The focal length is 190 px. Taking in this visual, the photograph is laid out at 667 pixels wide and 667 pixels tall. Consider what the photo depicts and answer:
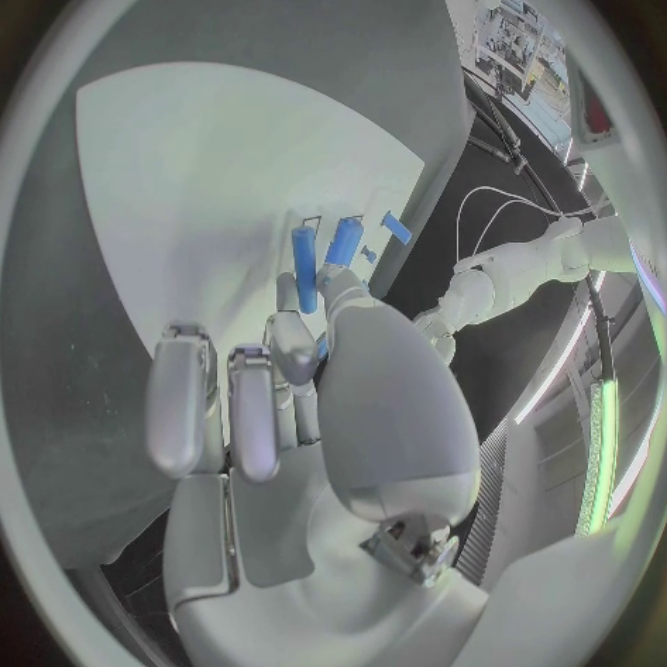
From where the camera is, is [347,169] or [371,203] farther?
[371,203]

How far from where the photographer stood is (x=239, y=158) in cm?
7.1

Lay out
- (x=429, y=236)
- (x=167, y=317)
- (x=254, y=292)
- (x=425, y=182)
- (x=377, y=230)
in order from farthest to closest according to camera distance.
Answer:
(x=429, y=236), (x=425, y=182), (x=377, y=230), (x=254, y=292), (x=167, y=317)

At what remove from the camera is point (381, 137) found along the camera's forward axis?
0.14 metres

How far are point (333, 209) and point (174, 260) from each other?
0.425 feet

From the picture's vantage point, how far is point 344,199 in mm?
159

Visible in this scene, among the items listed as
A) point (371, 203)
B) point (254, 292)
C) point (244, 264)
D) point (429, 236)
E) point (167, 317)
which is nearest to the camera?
point (167, 317)

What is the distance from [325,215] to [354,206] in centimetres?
4.5

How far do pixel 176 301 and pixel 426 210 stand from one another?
2.129 ft

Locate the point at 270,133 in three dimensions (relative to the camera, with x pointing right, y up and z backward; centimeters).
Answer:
(-3.2, 8.2, -7.4)

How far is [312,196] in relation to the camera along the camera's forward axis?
127 mm

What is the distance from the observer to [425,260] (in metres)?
0.71

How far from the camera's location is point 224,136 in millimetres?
59

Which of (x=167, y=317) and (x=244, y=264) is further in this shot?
(x=244, y=264)

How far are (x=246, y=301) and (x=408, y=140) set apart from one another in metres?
0.23

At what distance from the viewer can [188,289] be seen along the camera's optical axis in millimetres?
90

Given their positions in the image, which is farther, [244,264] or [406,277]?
[406,277]

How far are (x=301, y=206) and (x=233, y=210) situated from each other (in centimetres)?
5.3

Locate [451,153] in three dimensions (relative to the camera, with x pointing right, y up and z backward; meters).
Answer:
(0.317, 0.381, -0.364)

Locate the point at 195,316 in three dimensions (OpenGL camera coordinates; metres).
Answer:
(-0.089, 0.009, -0.104)

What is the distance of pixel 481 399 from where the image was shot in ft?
2.80

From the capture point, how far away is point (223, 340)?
0.14m

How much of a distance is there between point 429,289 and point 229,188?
0.81 meters
